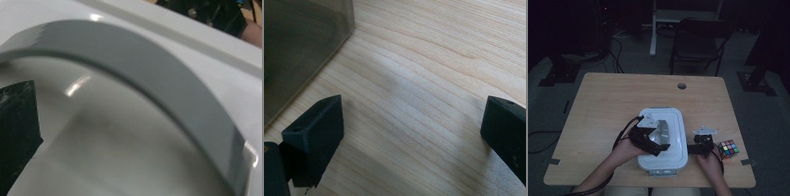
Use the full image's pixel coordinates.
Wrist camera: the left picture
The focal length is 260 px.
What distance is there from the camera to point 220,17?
21.3cm

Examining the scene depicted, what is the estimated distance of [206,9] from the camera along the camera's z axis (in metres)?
0.210

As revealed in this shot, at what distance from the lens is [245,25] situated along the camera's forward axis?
22.5 centimetres

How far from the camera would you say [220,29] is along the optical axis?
0.218 meters

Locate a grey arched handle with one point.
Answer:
(135, 69)

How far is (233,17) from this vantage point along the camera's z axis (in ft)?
0.707

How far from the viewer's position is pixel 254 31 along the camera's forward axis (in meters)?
0.261
